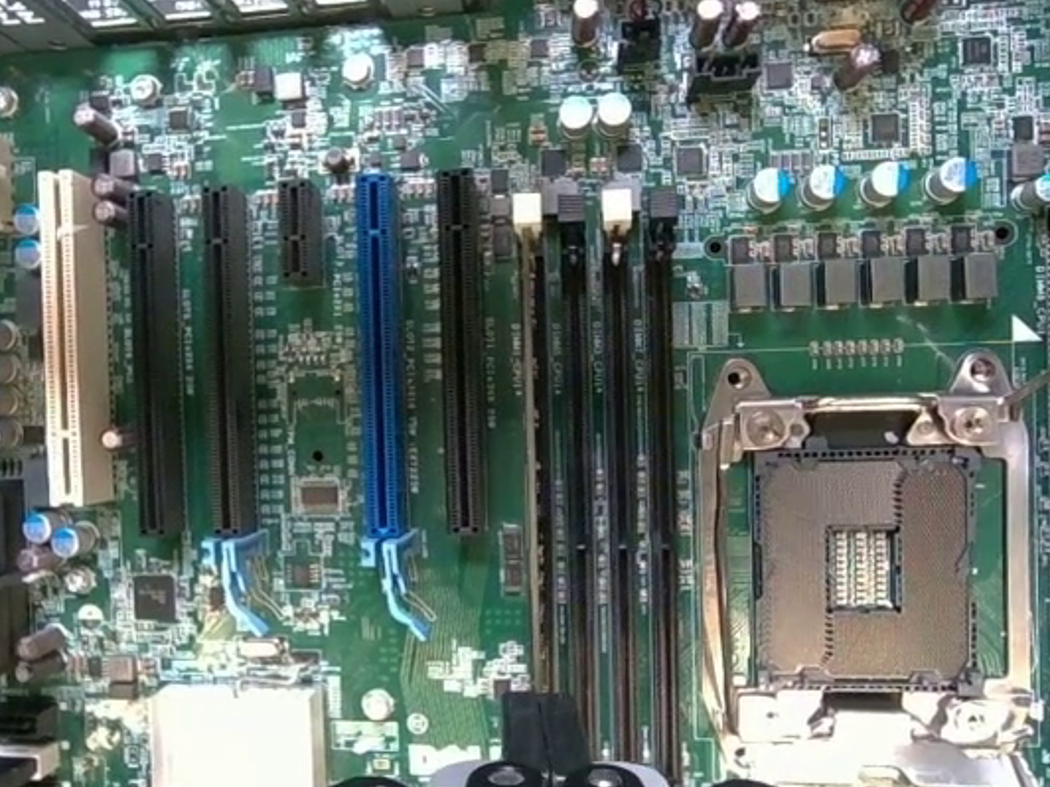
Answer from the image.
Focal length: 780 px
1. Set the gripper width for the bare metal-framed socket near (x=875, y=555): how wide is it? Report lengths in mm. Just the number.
78
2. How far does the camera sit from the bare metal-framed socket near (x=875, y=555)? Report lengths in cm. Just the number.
18.7
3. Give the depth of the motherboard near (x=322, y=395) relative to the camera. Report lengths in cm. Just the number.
20.4
